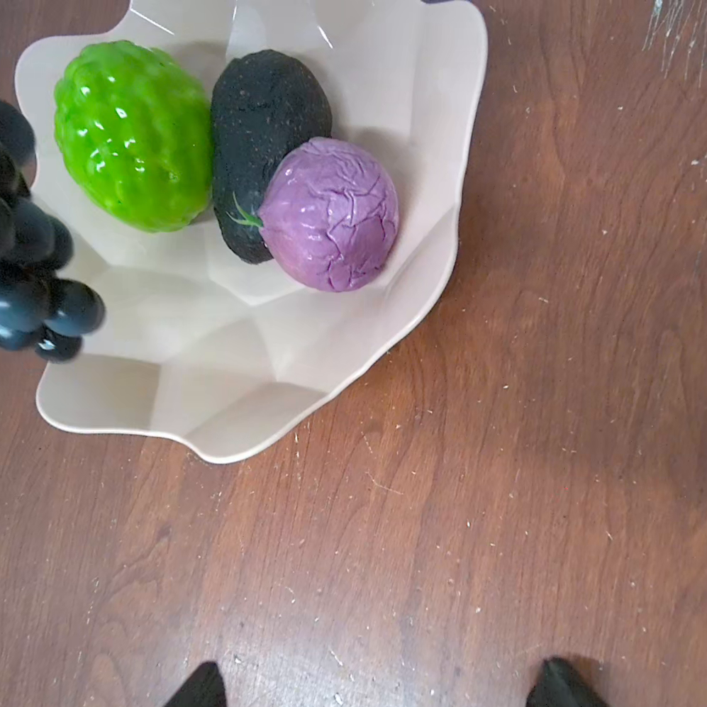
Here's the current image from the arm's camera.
1. Would it be wrong to say the part of the fruit bowl at [222, 349] is in the right half of the picture?
Yes
2. If we want the dark avocado and the bumpy green fruit at [132, 110] less likely to touch, which way should the bumpy green fruit at [132, 110] be nudged sideways in the picture, left or right?
Left
3. If the purple round fruit at [331, 205] tows the bumpy green fruit at [132, 110] behind it, which way is the pair heading in the image, left or right?
Right
